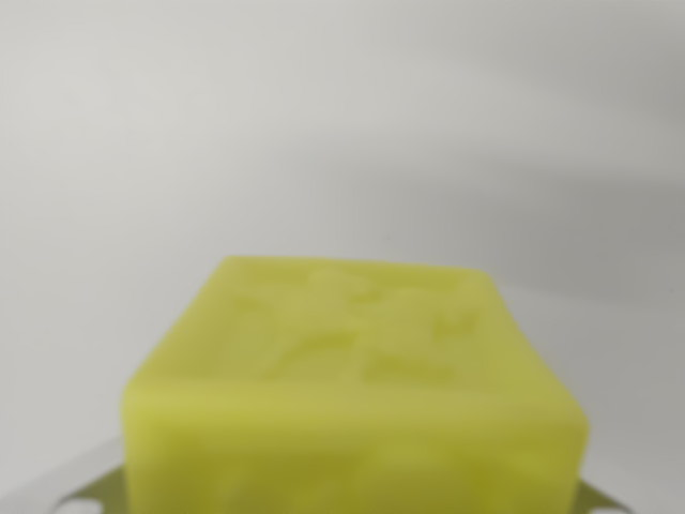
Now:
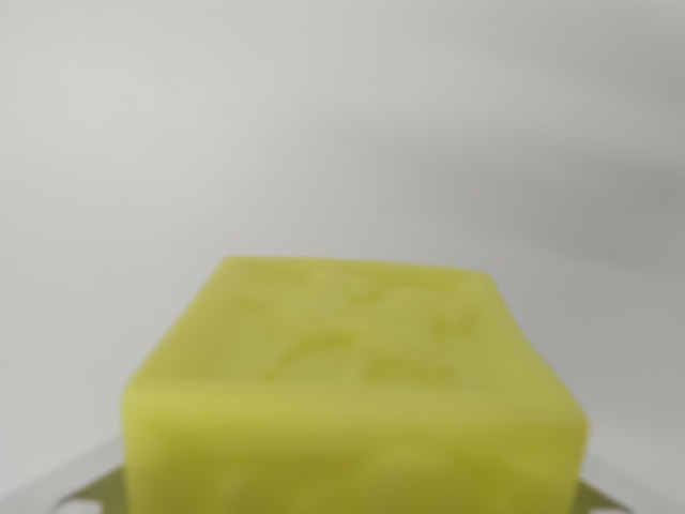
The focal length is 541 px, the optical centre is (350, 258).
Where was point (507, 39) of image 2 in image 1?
[549, 20]
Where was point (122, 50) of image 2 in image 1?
[58, 37]
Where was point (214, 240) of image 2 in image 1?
[180, 273]
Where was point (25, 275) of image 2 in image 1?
out of view
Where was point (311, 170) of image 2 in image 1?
[300, 187]
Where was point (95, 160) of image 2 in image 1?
[29, 175]
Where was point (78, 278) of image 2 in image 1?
[13, 320]
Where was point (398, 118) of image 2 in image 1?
[409, 122]
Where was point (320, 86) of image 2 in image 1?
[310, 81]
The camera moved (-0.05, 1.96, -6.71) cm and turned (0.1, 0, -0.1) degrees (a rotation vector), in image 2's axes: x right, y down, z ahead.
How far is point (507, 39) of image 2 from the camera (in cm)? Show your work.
In image 1: (549, 20)
Lens distortion: small
Corrected for the turn = (549, 20) rotated by (-0.1, 0, 0.1) degrees = (549, 21)
Shift in x = 549 - 507 = 42 px
Pixels from centre = 549 - 350 = 199 px
Depth = (focal length · move right - pixels from centre · move ahead) / shift = (541 · (-0.05) - 199 · (-6.71)) / 42 = (-27.05 - (-1335.29)) / 42 = 1308.24 / 42 = 31.1 cm
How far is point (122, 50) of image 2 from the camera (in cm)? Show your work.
In image 1: (58, 37)
Lens distortion: small
Corrected for the turn = (58, 37) rotated by (-0.1, 0, 0.1) degrees = (59, 38)
Shift in x = 59 - 122 = -63 px
Pixels from centre = 59 - 350 = -291 px
Depth = (focal length · move right - pixels from centre · move ahead) / shift = (541 · (-0.05) - (-291) · (-6.71)) / (-63) = (-27.05 - 1952.61) / (-63) = -1979.66 / (-63) = 31.4 cm
